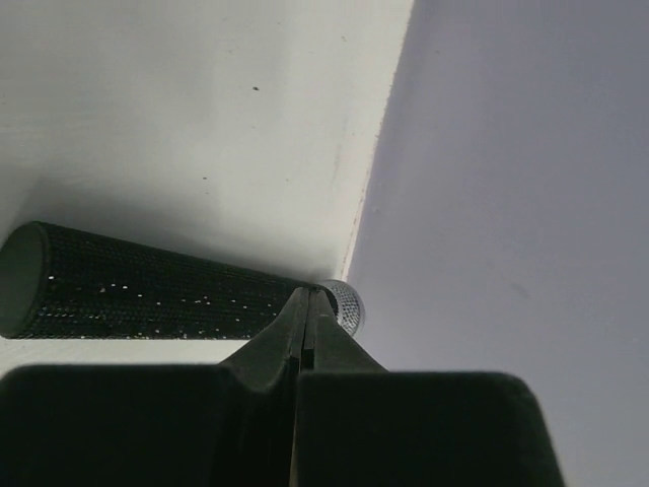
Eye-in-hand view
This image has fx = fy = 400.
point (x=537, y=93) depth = 20.1 cm
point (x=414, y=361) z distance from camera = 33.3 cm
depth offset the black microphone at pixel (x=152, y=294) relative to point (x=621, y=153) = -3.1 cm
